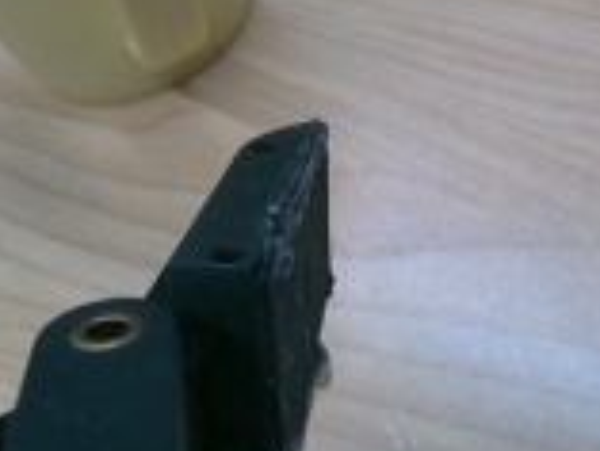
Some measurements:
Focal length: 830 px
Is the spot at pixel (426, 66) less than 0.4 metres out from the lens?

yes

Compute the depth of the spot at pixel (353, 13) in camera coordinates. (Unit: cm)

It's roughly 23.1 centimetres from the lens.

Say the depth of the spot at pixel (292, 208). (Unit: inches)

About 3.5 inches from the camera.

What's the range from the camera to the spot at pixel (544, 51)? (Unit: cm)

About 20.4 centimetres from the camera.

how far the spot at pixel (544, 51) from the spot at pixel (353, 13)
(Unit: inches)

Close to 2.2 inches.

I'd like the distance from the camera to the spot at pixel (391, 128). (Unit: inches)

Around 8.0 inches.

